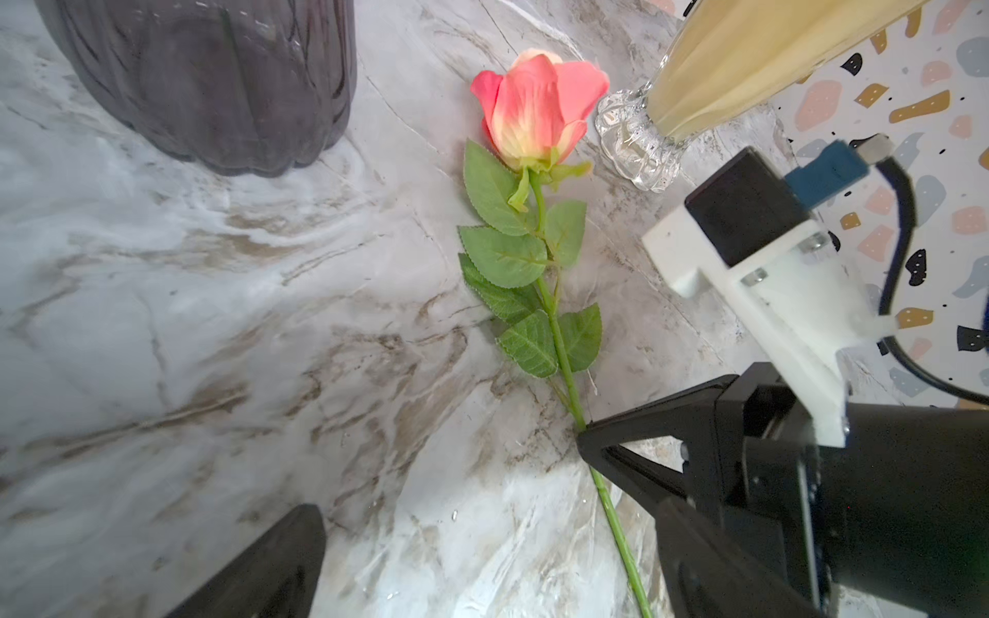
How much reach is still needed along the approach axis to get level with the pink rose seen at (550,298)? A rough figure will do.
5 in
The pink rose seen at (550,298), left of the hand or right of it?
right
